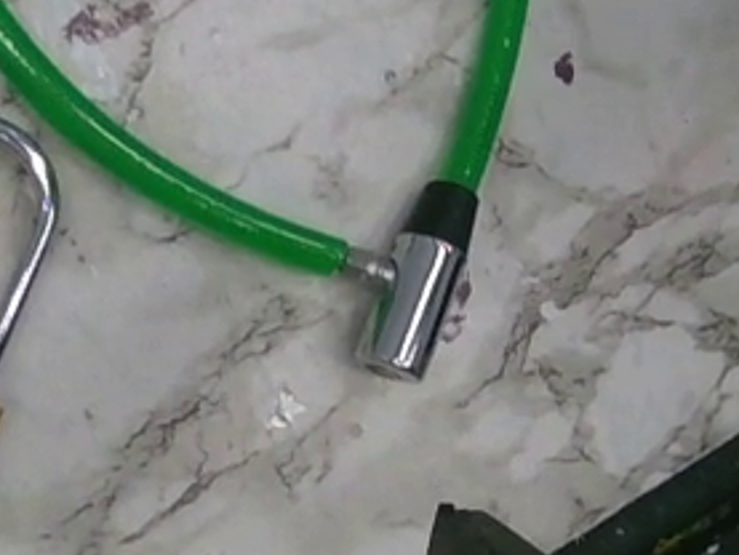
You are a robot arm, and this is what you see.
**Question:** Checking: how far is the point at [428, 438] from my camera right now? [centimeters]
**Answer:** 32.9 centimetres

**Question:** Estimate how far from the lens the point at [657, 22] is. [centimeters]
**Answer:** 36.5 centimetres

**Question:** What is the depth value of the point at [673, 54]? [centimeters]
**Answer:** 36.7 centimetres

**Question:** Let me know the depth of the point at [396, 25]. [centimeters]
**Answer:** 32.6 centimetres

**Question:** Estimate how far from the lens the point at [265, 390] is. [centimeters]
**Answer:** 30.8 centimetres

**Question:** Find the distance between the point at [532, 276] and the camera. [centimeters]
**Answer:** 34.5 centimetres

